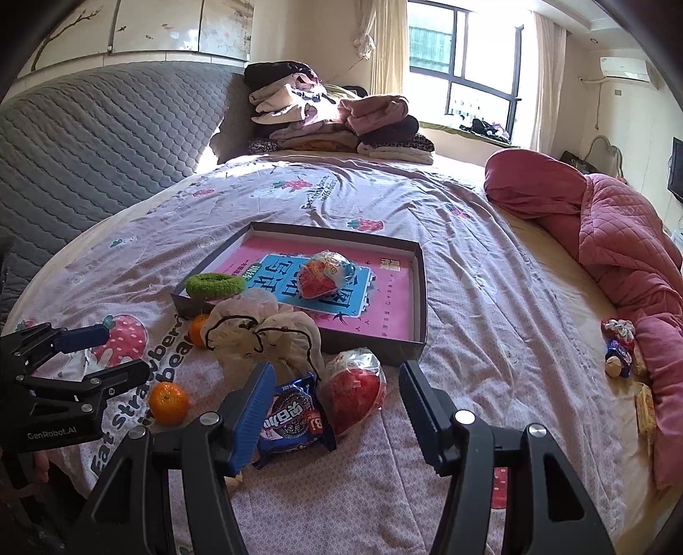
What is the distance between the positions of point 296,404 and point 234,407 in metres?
0.12

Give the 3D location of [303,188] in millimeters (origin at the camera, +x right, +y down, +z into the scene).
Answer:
(-96, -300, 663)

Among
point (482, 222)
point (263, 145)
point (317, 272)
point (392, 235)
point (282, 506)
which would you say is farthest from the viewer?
point (263, 145)

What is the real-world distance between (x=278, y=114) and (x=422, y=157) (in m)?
0.77

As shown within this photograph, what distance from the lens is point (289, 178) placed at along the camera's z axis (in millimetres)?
724

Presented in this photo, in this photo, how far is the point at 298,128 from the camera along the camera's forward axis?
1157mm

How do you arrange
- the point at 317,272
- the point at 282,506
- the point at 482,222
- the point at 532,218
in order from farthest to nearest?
the point at 532,218
the point at 482,222
the point at 317,272
the point at 282,506

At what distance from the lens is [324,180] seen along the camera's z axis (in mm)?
716

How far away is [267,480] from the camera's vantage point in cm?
16.2

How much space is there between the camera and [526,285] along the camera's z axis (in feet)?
1.19

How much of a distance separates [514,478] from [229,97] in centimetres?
157.2

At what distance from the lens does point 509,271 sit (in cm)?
41.6

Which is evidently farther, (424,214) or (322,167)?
(322,167)

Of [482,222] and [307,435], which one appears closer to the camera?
[307,435]

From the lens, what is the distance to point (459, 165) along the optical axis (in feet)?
4.03

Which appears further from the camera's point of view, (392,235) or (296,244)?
(392,235)

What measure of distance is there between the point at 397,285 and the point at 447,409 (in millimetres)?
287

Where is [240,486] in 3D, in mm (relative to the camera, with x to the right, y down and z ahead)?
(-76, 146, 154)

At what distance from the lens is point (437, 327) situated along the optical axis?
0.30 m

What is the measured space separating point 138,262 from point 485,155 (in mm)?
3089

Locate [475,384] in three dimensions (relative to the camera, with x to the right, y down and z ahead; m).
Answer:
(0.143, 0.089, 0.238)

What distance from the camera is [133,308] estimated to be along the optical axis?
0.29 metres

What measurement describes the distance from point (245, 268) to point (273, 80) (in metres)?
1.39
